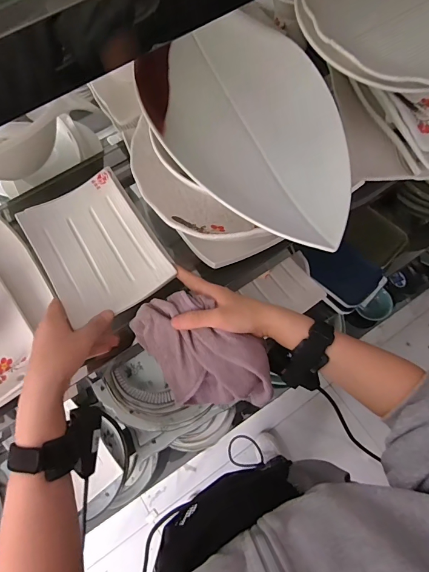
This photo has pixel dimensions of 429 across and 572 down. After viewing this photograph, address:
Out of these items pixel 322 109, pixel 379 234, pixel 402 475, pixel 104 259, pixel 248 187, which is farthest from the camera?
pixel 379 234

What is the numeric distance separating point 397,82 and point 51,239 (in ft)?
1.647

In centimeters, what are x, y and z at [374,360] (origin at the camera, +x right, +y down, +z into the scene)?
(17.3, 8.1, 38.4)

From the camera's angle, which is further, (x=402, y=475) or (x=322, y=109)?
(x=322, y=109)

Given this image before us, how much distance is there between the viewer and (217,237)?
45.6 centimetres

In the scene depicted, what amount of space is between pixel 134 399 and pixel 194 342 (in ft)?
1.001

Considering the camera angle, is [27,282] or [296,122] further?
[27,282]

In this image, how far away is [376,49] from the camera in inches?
19.66

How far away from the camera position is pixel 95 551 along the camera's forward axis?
1238 millimetres

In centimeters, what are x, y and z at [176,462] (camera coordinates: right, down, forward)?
(-13.6, 63.1, 127.5)

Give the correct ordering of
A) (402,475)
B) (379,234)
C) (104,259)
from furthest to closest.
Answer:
(379,234), (104,259), (402,475)

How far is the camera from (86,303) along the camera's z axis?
457 millimetres

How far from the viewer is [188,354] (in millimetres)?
408

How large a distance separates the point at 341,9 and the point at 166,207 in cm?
37.8

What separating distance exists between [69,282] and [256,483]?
0.360 metres

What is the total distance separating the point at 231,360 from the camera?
1.305ft

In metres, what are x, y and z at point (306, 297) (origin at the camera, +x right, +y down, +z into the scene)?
(0.171, 0.021, 0.662)

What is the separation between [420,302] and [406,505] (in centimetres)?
140.7

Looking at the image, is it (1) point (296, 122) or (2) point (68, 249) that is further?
(2) point (68, 249)

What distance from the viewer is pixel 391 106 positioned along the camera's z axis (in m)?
0.528

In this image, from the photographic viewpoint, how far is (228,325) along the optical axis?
394 millimetres

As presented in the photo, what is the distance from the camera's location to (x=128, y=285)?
0.469m

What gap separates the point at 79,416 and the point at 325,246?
1.046ft
